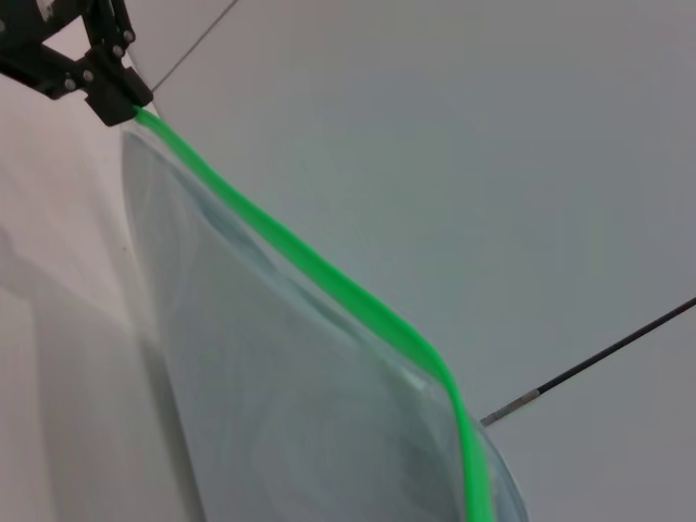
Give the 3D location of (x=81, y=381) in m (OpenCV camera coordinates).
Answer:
(-0.141, 0.061, 0.341)

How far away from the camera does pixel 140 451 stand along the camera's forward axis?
345 millimetres

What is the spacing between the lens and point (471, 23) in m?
0.452

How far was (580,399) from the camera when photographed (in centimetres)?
38.5

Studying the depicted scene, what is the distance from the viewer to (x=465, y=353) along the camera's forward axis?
0.423 metres

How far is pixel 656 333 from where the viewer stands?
367 mm

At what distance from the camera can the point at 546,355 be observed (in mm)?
398

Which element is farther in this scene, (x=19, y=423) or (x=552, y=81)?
(x=552, y=81)

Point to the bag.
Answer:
(273, 413)

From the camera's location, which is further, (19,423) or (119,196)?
(119,196)

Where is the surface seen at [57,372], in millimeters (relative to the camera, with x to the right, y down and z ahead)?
(-149, 55, 333)

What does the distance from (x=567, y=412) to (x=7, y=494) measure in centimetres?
29.2

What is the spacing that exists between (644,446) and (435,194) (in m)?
0.200

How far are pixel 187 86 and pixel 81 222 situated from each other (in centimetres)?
21.0

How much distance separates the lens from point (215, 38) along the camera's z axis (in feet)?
1.872

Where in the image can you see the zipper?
[326,278]

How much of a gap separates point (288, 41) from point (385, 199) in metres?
0.167

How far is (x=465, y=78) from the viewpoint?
44.9 centimetres
